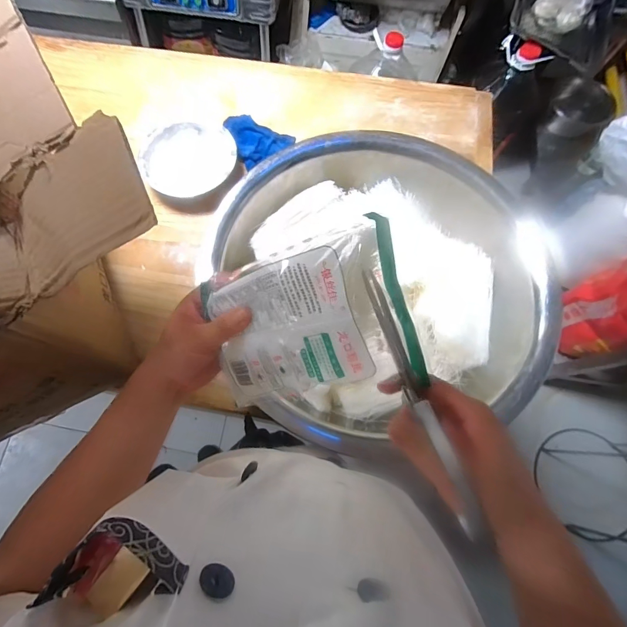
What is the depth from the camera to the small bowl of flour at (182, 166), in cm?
77.5
